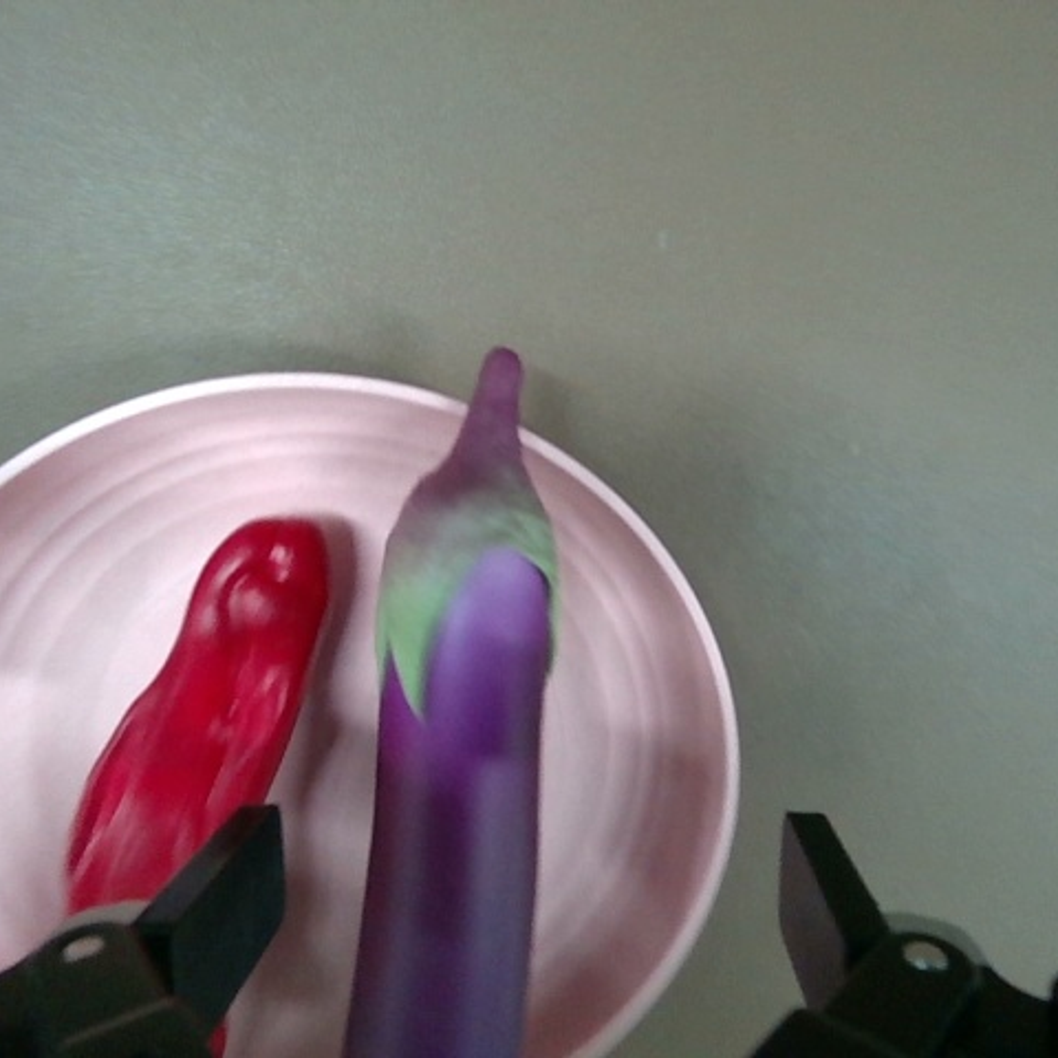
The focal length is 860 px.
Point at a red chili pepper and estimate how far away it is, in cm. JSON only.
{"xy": [195, 750], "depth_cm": 17.9}
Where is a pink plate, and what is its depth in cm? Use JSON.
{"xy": [29, 616], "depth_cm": 19.3}
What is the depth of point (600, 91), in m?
0.20
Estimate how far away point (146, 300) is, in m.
0.19
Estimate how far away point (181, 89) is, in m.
0.18
